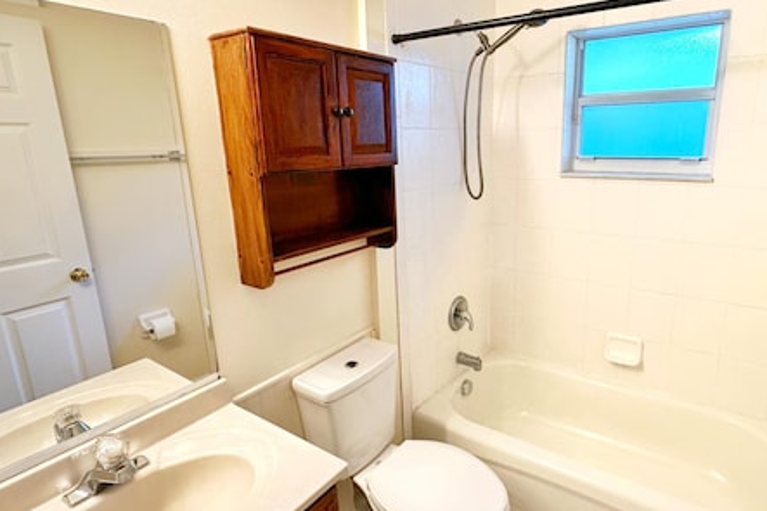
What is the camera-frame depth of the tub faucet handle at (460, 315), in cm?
218.2
